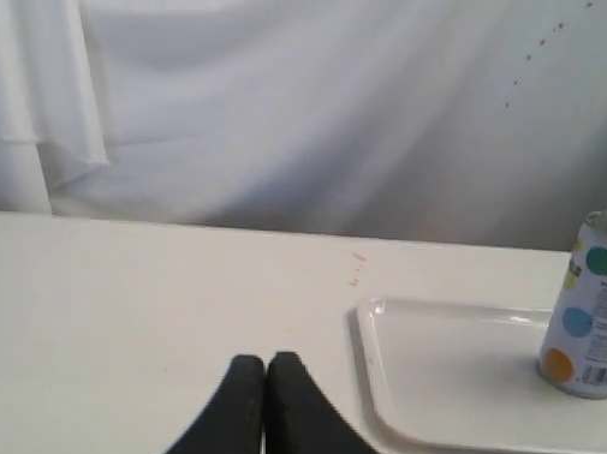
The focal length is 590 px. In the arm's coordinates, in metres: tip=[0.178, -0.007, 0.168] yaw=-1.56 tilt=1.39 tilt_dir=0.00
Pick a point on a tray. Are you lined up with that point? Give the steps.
Tray: at (457, 383)
Spot straight below the gripper: below the image
Offset right in the image ≈ 0.171 m
Offset up in the image ≈ 0.272 m
Image right, in the arm's axes = (cos(yaw), sin(yaw)) = (cos(-1.56), sin(-1.56)) = (0.011, -1.000)
Image up, in the arm's axes = (-sin(yaw), cos(yaw)) = (1.000, 0.011)
Move = offset right × image right + offset up × image up = 0.171 × (0.011, -1.000) + 0.272 × (1.000, 0.011) = (0.274, -0.168) m
New position = tip + move = (0.178, -0.007) + (0.274, -0.168) = (0.452, -0.175) m
Distance to move = √(0.274² + (-0.168)²) = 0.321 m
Lined up (within 0.02 m)? 0.321 ≥ 0.02, so no
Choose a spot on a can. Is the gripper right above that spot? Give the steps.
Can: at (595, 329)
Spot straight below the gripper: below the image
Offset right in the image ≈ 0.261 m
Offset up in the image ≈ 0.271 m
Image right, in the arm's axes = (cos(yaw), sin(yaw)) = (cos(-1.56), sin(-1.56)) = (0.011, -1.000)
Image up, in the arm's axes = (-sin(yaw), cos(yaw)) = (1.000, 0.011)
Move = offset right × image right + offset up × image up = 0.261 × (0.011, -1.000) + 0.271 × (1.000, 0.011) = (0.274, -0.258) m
New position = tip + move = (0.178, -0.007) + (0.274, -0.258) = (0.452, -0.265) m
Distance to move = √(0.274² + (-0.258)²) = 0.376 m
Lined up (within 0.02 m)? 0.376 ≥ 0.02, so no
